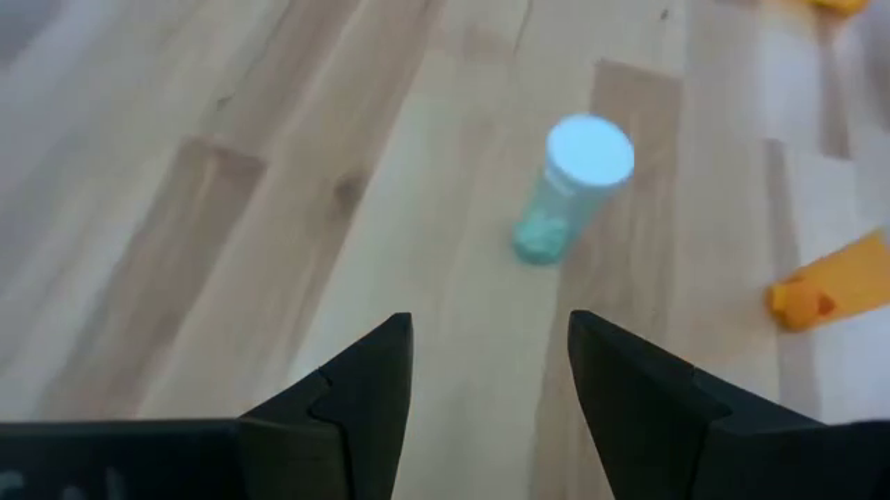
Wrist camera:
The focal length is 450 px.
Input: Viewed from the camera, which direction does the pale green medicine bottle at pixel (588, 167) move if it trades places with the orange bottle at pixel (836, 289): left or right?
Output: right
Input: Reading the image from right to left, which do you come to first, the pale green medicine bottle at pixel (588, 167) or the orange bottle at pixel (836, 289)?
Output: the orange bottle
